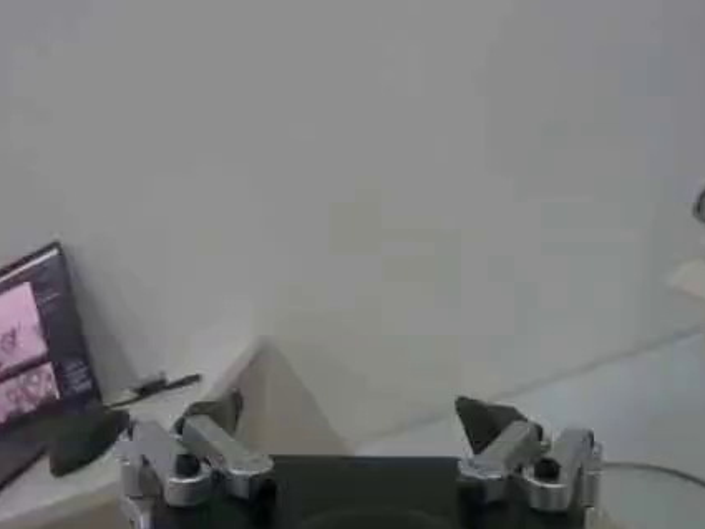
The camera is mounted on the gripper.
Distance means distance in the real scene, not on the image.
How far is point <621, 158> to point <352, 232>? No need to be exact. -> 34cm
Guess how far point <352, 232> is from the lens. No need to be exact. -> 74cm
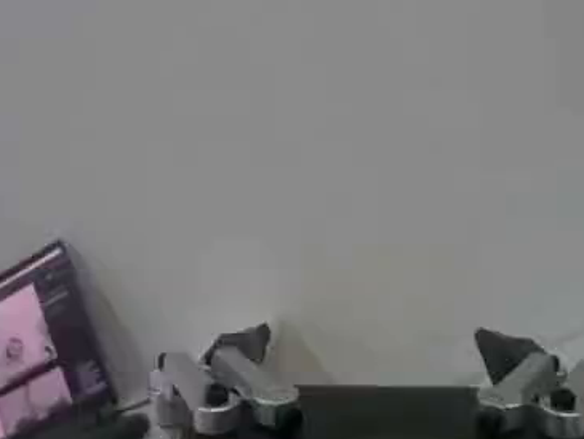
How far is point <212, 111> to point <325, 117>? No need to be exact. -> 16cm
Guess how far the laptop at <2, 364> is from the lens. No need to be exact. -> 87cm
